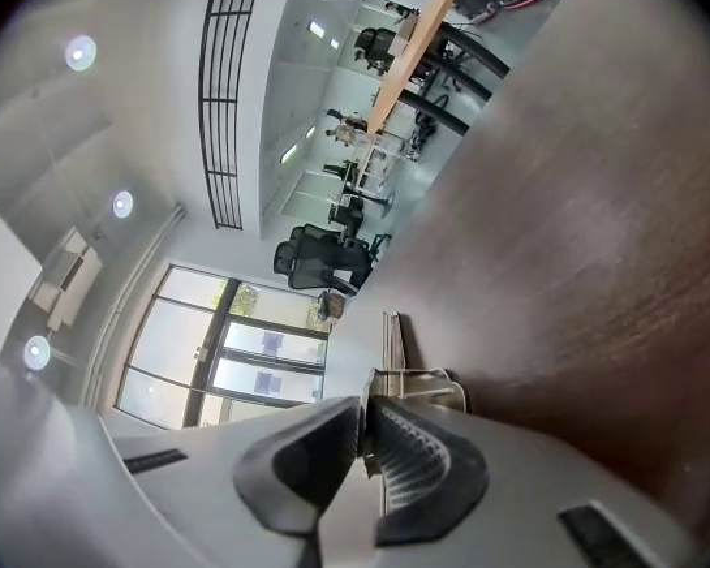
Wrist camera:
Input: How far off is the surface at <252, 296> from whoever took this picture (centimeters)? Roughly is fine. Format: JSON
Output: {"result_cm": 447}
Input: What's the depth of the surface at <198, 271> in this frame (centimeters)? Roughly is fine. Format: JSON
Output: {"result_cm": 427}
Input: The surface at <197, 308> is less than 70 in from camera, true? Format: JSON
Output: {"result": false}
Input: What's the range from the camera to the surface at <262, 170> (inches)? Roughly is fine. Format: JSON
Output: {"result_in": 145}
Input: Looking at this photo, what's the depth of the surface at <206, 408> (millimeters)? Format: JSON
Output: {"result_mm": 2880}
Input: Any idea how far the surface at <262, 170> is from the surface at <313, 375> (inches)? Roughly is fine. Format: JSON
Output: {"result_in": 178}
